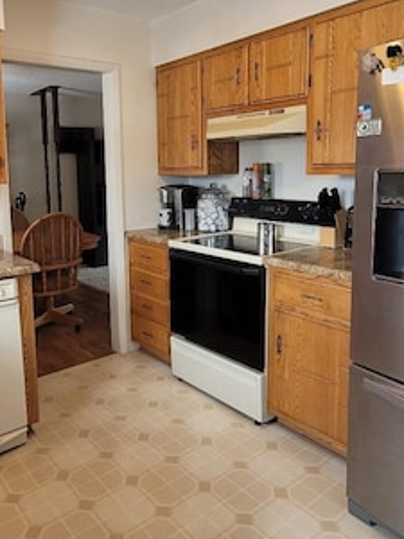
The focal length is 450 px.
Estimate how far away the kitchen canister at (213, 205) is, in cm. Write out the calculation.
Edge pixels: (213, 183), (213, 232)
True size ≈ 35.4 cm
Size in pixels = 232 - 183 = 49 px
Distance from the camera = focal length × true size / size in pixels = 450 × 35.4 / 49 = 325.1 cm
